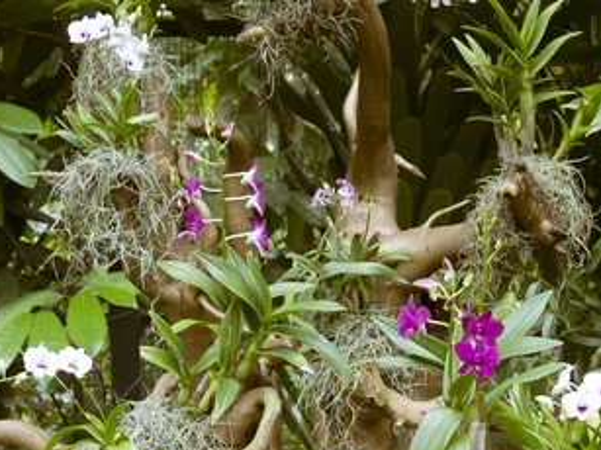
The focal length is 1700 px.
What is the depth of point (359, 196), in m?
2.890
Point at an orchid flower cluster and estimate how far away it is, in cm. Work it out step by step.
Pixel: (470, 327)
Endpoints: (416, 284), (500, 362)
Apparent size = √((500 − 416)² + (362 − 284)²) = 115 px
True size ≈ 16.0 cm
Distance = focal length × true size ÷ apparent size = 1700 × 16.0 ÷ 115 = 236.5 cm
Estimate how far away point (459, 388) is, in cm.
237.4
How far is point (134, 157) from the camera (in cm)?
269.9
